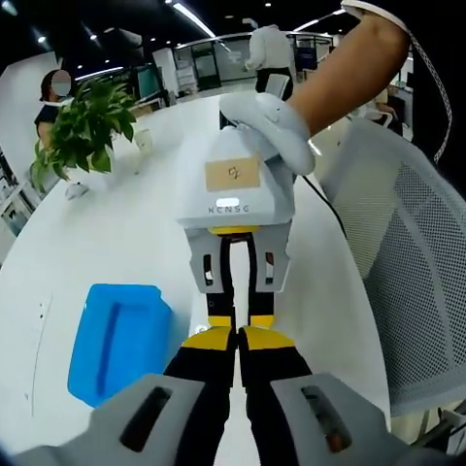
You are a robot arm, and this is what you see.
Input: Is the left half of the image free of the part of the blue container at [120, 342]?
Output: no
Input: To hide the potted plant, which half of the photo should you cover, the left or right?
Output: left
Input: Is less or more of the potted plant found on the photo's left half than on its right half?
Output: more
